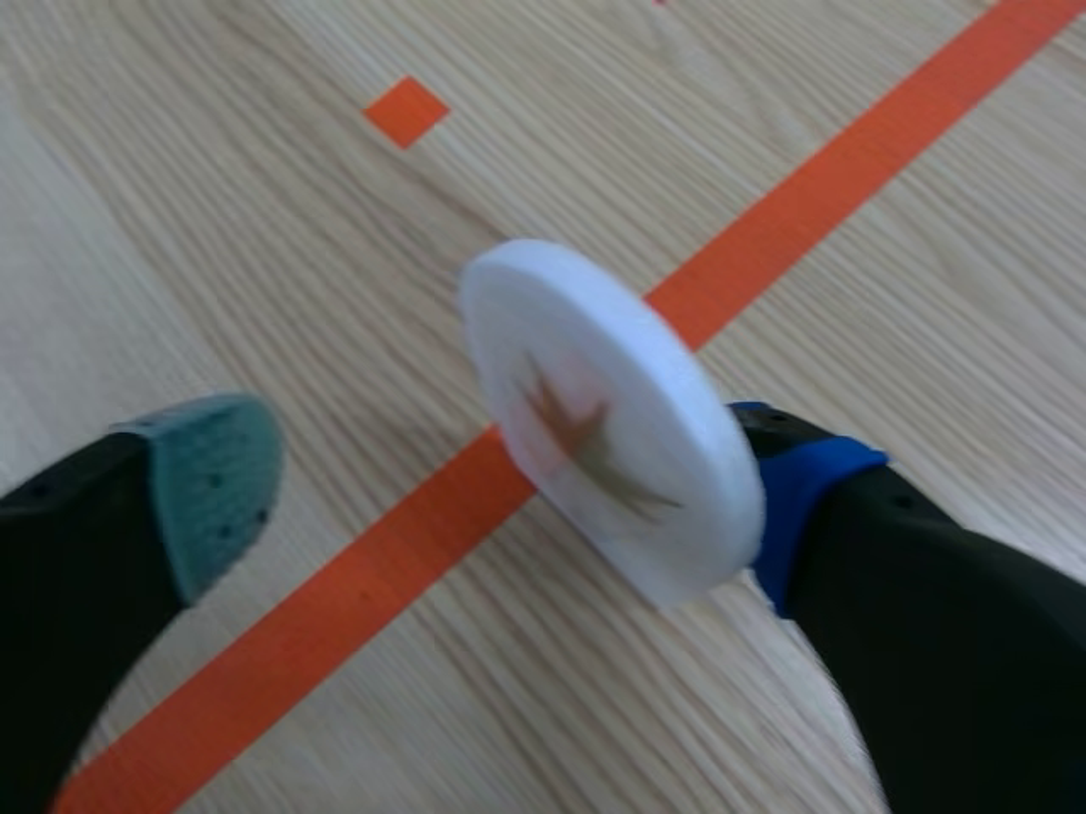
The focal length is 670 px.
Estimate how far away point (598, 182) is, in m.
0.185
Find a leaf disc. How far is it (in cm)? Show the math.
Position in the image: (594, 450)
Edges: (475, 258), (741, 568)
Span in pixels = √((741 − 475)² + (568 − 258)²) = 408 px
Real span ≈ 5.8 cm
Depth = focal length × real span / span in pixels = 670 × 5.8 / 408 = 9.5 cm
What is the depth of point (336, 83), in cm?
20.0
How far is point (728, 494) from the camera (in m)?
0.084
